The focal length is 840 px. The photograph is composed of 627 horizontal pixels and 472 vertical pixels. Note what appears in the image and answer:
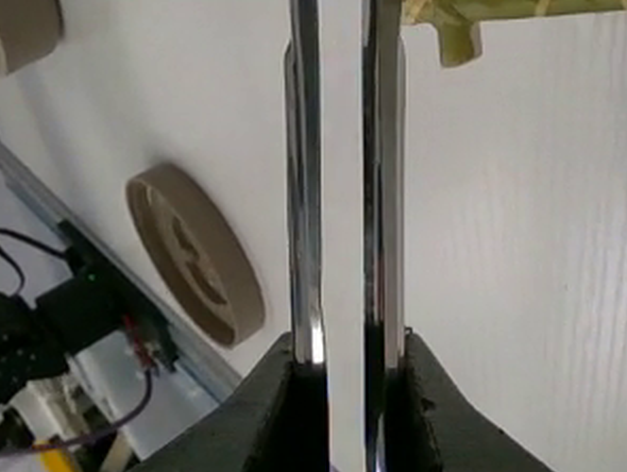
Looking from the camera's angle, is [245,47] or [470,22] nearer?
[470,22]

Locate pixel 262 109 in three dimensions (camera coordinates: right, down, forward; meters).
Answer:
(-0.021, -0.052, 0.345)

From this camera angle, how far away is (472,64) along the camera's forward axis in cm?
22.3

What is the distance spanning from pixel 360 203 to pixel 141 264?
0.384 m

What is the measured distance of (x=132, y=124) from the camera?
49.9 cm

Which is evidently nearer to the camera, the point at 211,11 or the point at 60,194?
the point at 211,11

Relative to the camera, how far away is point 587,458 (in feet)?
0.906

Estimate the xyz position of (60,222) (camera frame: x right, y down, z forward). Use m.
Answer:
(-0.244, -0.014, 0.825)

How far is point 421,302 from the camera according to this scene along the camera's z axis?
1.047ft

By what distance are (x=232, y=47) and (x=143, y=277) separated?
0.379 metres

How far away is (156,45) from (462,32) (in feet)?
0.828

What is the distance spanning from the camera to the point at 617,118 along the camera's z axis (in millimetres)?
191

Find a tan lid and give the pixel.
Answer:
[198,256]

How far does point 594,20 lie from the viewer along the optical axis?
18.2cm

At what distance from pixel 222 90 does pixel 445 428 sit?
29.0 centimetres

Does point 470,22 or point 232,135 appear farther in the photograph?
point 232,135

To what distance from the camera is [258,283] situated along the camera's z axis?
462 mm

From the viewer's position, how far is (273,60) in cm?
31.6
